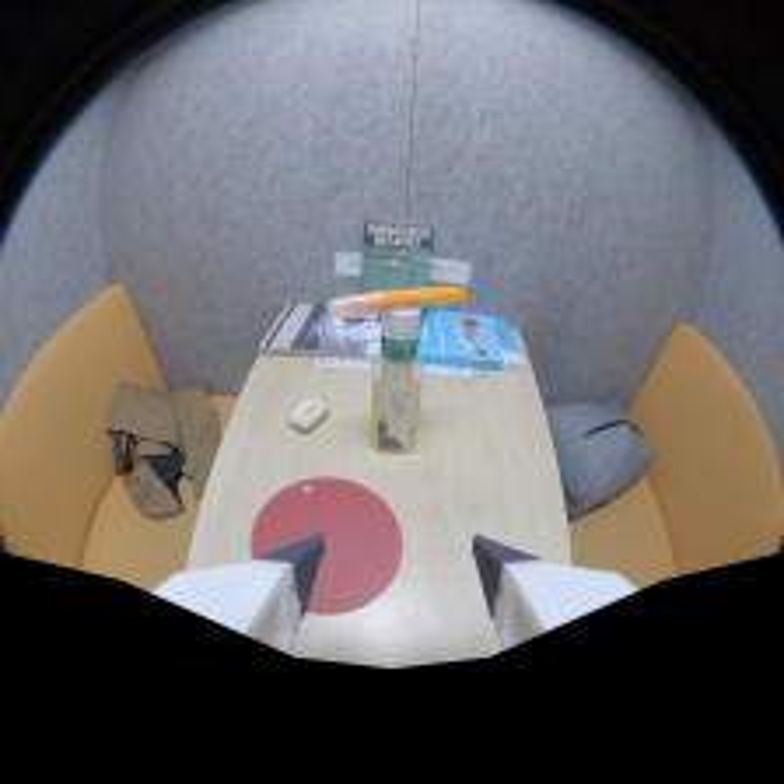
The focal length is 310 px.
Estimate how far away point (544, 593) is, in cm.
6.5
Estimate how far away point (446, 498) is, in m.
0.367
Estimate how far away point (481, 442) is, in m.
0.438
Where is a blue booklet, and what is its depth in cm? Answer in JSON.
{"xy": [453, 337], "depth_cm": 60.5}
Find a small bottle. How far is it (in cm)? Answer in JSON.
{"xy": [397, 369], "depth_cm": 32.7}
